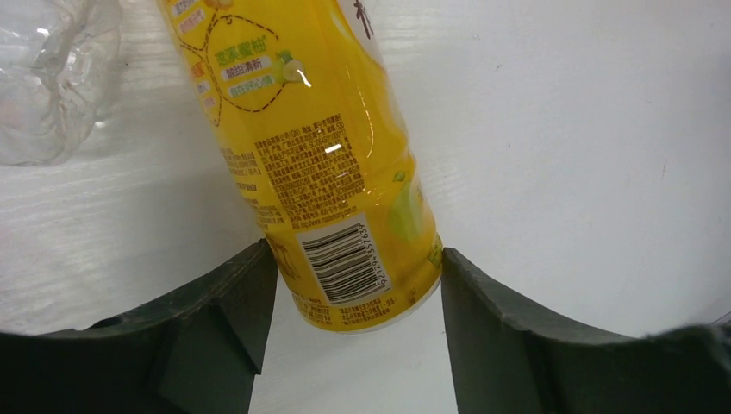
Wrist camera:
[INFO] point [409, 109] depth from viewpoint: 0.192 m.
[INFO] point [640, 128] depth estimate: 0.285 m.
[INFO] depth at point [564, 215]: 0.269 m.
